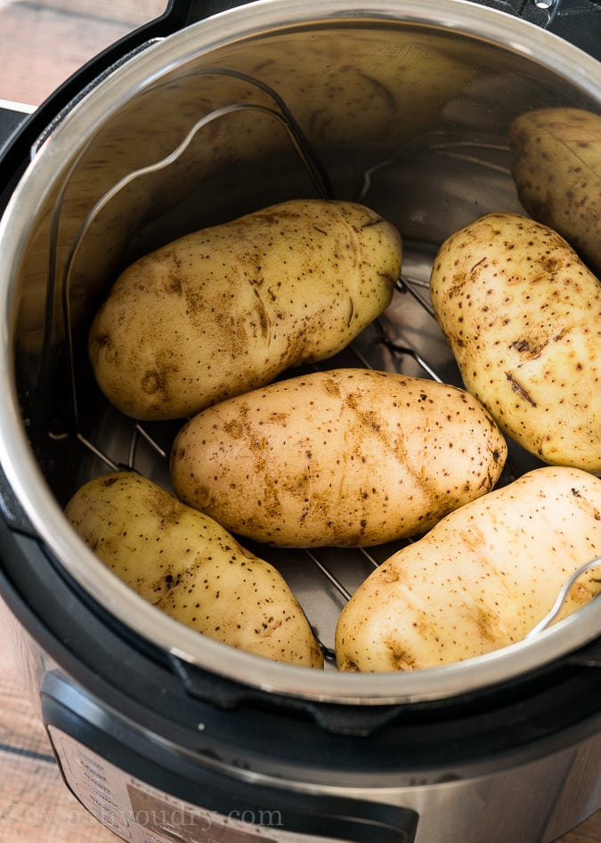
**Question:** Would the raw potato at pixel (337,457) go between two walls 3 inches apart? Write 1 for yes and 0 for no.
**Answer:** 1

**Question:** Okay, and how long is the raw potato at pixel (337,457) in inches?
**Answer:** 4.4 inches

